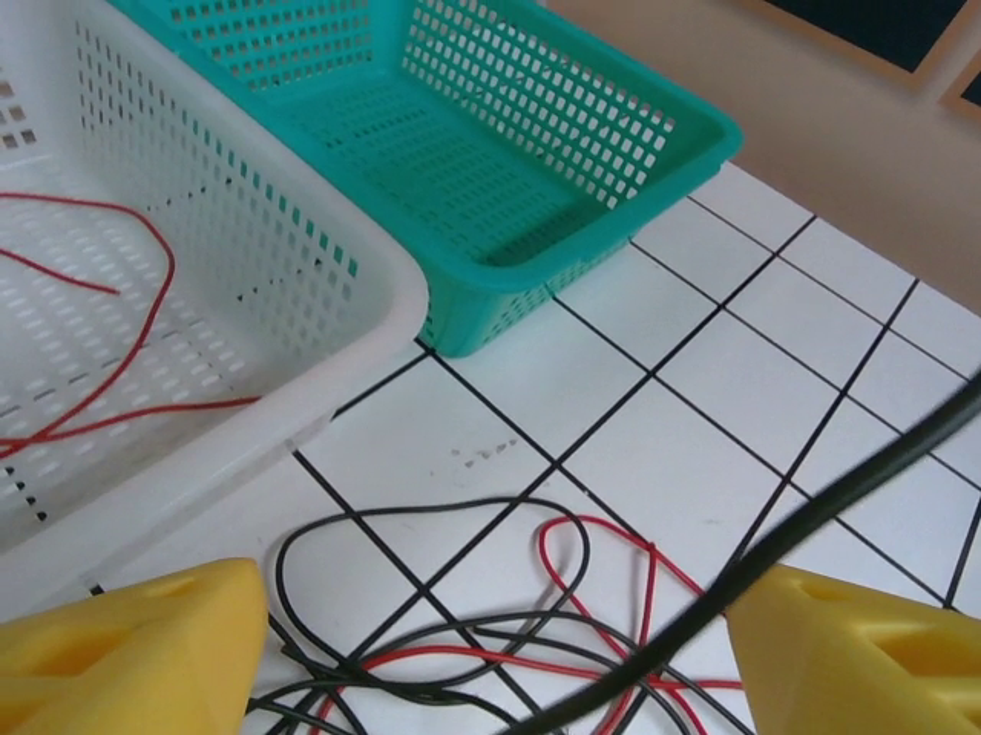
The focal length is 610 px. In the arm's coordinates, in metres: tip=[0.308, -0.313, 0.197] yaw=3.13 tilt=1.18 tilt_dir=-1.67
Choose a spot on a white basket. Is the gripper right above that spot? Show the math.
White basket: at (295, 294)
Going straight down, the gripper lands: below the picture
Error right in the picture ≈ -0.073 m
Error up in the picture ≈ 0.191 m
Picture right, in the arm's axes = (cos(yaw), sin(yaw)) = (cos(3.13), sin(3.13)) = (-1.000, 0.012)
Picture up, in the arm's axes = (-sin(yaw), cos(yaw)) = (-0.012, -1.000)
Move = error right · picture right + error up · picture up = -0.073 · (-1.000, 0.012) + 0.191 · (-0.012, -1.000) = (0.071, -0.192) m
Target = tip + move = (0.308, -0.313) + (0.071, -0.192) = (0.379, -0.505) m
Distance to move = √(0.071² + (-0.192)²) = 0.205 m
Lined up (within 0.02 m)? 0.205 ≥ 0.02, so no
